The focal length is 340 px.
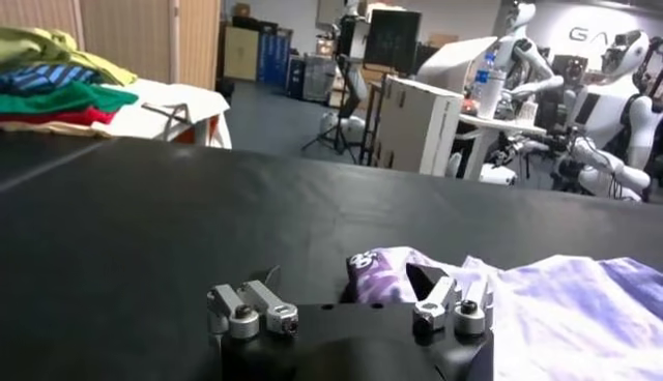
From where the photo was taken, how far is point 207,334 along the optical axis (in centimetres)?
23.0

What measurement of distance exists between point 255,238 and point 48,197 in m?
0.23

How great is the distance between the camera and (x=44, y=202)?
35.1cm

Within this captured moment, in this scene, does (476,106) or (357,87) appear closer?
(476,106)

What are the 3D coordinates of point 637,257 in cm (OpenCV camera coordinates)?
(37.7, 8.1, 41.7)

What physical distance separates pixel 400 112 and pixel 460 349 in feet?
5.36

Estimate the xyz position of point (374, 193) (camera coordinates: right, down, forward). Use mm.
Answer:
(59, 2, 487)

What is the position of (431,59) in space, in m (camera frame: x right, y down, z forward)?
(0.880, -1.178, 3.026)

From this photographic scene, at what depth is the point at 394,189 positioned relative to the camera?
20.06 inches

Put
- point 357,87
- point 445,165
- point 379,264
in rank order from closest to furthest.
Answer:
point 379,264, point 445,165, point 357,87

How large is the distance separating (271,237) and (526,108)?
1498mm

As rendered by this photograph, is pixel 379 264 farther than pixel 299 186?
No

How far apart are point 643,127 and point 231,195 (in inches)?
79.76

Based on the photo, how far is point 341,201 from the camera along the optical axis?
0.45 m

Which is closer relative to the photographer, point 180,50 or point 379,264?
point 379,264

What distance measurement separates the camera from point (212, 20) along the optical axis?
2.24 metres

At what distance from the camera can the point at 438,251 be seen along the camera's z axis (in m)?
0.37

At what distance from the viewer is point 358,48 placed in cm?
303.7

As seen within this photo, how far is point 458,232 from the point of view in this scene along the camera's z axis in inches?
16.37

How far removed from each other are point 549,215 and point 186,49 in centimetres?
213.4

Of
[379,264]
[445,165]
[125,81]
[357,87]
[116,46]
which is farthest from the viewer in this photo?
[357,87]

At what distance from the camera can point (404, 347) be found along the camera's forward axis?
14.3 cm

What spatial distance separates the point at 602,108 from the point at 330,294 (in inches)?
82.48
